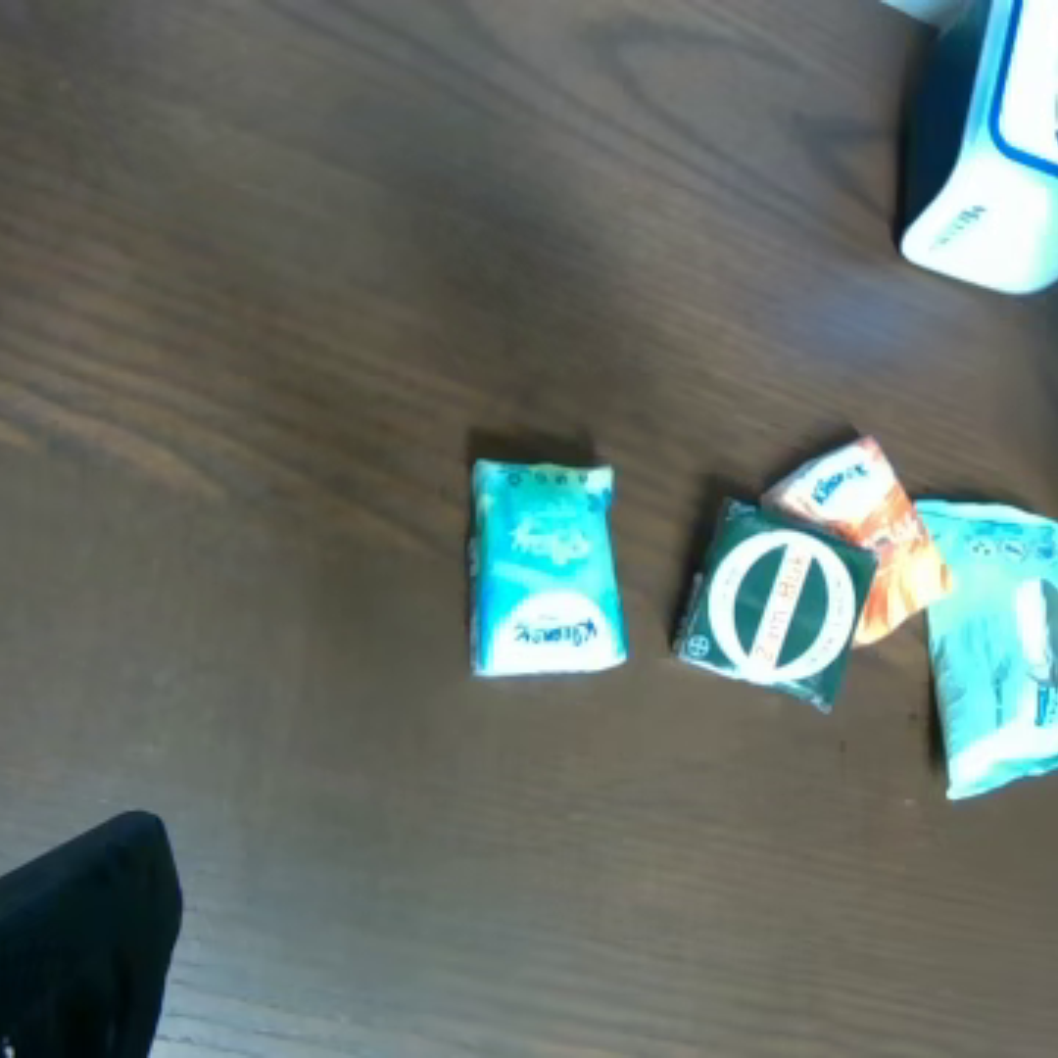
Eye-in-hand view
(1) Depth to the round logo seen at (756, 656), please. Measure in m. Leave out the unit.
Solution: 0.36
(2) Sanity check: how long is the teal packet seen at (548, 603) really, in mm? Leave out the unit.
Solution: 72
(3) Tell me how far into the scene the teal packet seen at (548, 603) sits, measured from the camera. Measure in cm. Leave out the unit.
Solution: 33
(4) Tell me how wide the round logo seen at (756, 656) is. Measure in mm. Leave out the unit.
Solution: 56
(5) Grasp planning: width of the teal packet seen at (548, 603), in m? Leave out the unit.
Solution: 0.05
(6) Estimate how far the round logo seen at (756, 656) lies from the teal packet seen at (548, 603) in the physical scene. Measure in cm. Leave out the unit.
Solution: 8
